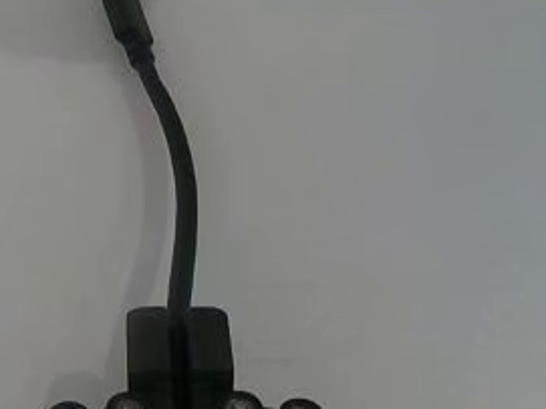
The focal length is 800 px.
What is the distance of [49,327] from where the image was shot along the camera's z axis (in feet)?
0.67

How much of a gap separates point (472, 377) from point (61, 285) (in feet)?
0.35

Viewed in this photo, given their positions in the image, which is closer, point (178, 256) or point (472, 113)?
point (178, 256)

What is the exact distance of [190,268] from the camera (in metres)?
0.20

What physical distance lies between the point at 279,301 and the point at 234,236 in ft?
0.07

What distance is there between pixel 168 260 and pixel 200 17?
0.280ft

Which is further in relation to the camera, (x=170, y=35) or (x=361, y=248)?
(x=170, y=35)

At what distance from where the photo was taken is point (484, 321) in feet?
0.66

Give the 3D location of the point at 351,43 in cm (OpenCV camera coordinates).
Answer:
(2.2, -4.7, 24.7)

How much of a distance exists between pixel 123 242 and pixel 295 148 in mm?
55

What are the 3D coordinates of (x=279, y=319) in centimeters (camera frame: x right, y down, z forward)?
(0.1, 2.9, 20.2)

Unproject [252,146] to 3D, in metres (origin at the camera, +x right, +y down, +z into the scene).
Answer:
(-0.006, -0.016, 0.229)

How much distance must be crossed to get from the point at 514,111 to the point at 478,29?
0.03 m

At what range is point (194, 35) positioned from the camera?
25.1 centimetres

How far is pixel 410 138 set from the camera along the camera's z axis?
229mm

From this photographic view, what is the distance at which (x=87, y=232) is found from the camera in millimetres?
219

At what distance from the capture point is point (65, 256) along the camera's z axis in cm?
21.5

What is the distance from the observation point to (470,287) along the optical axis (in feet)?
0.67

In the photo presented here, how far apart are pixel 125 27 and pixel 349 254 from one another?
9.7 centimetres

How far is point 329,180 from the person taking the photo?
0.22m

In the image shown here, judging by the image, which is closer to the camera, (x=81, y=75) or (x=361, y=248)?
(x=361, y=248)
